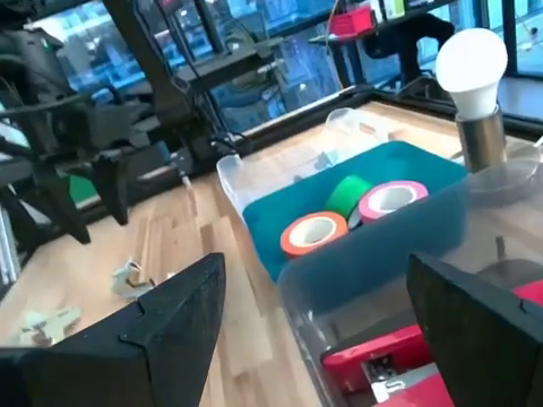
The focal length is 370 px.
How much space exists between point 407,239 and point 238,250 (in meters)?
0.221

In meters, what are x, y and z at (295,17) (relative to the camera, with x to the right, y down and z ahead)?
(0.235, -1.776, 3.456)

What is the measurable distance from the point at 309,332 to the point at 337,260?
55mm

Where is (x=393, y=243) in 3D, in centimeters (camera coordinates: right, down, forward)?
(9.4, 3.1, 27.7)

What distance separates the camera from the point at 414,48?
292.9 centimetres

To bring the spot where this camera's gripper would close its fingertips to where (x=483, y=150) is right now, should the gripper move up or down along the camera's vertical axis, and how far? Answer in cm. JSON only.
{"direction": "up", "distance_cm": 6.9}

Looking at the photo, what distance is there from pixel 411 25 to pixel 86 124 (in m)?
3.130

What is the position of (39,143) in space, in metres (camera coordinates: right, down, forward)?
(-0.220, -0.057, 0.353)

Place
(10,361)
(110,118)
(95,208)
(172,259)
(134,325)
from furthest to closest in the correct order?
(95,208)
(172,259)
(110,118)
(134,325)
(10,361)

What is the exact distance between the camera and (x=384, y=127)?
0.617 m

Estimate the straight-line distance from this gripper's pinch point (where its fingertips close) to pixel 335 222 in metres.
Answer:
0.218

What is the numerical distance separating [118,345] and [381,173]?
36.6cm

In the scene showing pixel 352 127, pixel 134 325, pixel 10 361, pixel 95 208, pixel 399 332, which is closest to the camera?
pixel 10 361

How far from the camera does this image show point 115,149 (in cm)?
40.6

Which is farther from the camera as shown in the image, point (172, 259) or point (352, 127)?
point (352, 127)

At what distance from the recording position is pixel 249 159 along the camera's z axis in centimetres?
71.7

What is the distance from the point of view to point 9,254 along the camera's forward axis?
638 millimetres

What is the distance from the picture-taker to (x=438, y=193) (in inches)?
10.75

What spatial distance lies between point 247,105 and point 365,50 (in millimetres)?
1076

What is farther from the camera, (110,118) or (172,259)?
(172,259)

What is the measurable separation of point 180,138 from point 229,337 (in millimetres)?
484

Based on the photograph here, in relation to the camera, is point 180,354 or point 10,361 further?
point 180,354

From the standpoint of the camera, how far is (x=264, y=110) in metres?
3.188

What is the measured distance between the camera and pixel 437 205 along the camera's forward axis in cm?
27.6

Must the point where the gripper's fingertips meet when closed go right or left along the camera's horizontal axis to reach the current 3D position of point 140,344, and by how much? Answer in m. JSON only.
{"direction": "left", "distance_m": 0.036}

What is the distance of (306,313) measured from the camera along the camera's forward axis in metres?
0.253

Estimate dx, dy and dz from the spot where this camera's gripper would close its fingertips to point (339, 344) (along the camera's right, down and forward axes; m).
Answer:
(0.027, 0.069, 0.115)
